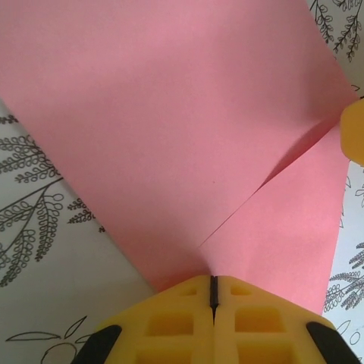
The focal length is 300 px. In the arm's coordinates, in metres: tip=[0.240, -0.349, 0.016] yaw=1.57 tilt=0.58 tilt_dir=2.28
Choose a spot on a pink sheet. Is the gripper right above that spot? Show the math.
Pink sheet: pixel (176, 114)
Going straight down, the gripper lands at: (210, 288)
Error right in the image ≈ -0.011 m
Error up in the image ≈ 0.055 m
Image right, in the arm's axes = (cos(yaw), sin(yaw)) = (cos(1.57), sin(1.57)) = (0.001, 1.000)
Image up, in the arm's axes = (-sin(yaw), cos(yaw)) = (-1.000, 0.001)
Move = error right · image right + error up · image up = -0.011 · (0.001, 1.000) + 0.055 · (-1.000, 0.001) = (-0.055, -0.011) m
New position = tip + move = (0.240, -0.349) + (-0.055, -0.011) = (0.185, -0.360) m
Distance to move = √((-0.055)² + (-0.011)²) = 0.056 m
Lined up (within 0.02 m)? 0.056 ≥ 0.02, so no
